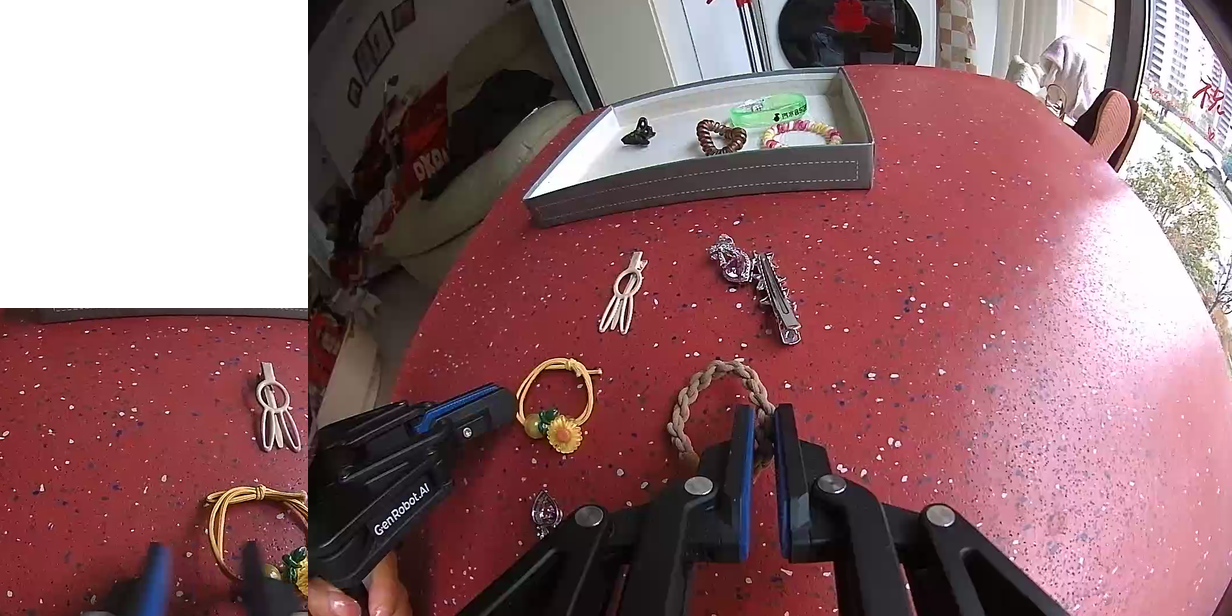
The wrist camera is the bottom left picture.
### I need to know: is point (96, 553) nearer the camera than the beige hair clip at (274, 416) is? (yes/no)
yes

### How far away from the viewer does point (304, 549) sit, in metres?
About 0.133 m.

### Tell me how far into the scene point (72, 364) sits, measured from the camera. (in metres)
The depth is 0.203 m.

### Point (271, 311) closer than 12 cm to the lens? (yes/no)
no

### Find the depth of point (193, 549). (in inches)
It's roughly 5.6 in from the lens.

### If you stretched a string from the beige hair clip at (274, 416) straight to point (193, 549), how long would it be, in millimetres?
I get 84 mm.

